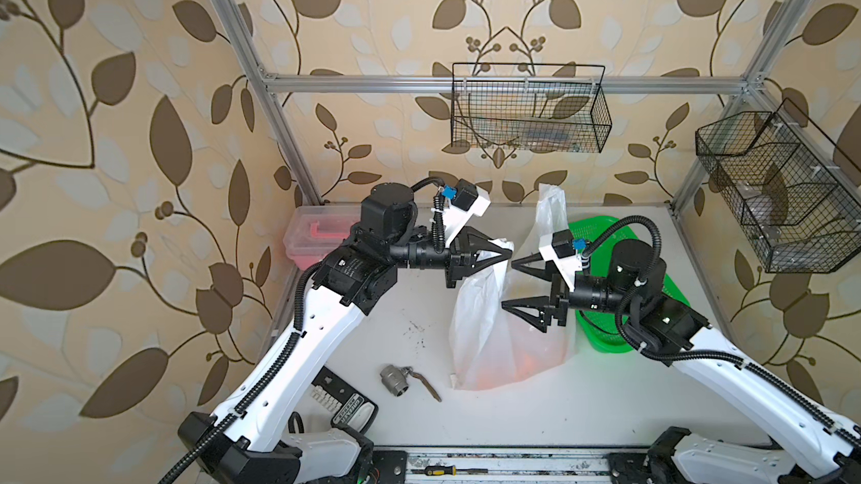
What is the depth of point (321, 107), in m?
1.010
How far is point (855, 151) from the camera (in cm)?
68.2
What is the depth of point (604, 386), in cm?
83.8
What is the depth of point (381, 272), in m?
0.483
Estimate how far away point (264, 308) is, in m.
0.986
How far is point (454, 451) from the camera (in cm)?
77.8
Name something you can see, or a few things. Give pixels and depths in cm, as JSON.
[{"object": "side black wire basket", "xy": [803, 205], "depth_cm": 74.6}]
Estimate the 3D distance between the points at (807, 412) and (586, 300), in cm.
27.3
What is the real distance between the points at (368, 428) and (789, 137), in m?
1.076
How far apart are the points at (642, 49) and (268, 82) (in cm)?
91.0
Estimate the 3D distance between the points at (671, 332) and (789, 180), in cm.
54.0
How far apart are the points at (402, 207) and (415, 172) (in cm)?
71.4
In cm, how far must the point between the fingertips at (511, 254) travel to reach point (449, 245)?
10.3
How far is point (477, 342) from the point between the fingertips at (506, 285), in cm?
12.9
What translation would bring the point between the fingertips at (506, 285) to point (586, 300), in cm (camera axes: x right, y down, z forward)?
11.6, 1.7, -5.7
